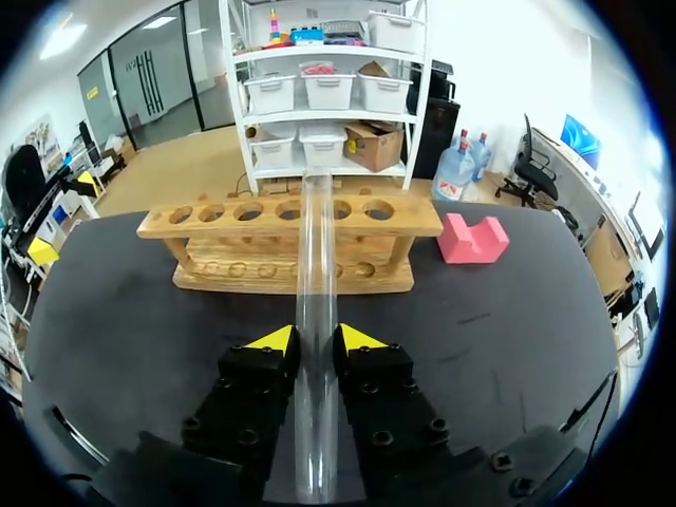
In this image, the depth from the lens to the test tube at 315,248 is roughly 12.0cm.
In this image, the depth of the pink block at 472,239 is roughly 21.6cm.
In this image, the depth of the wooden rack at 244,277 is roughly 19.5cm.
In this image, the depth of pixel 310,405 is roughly 8.5cm.
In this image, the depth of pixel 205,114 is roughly 253.1cm.
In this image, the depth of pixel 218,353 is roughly 16.1cm.
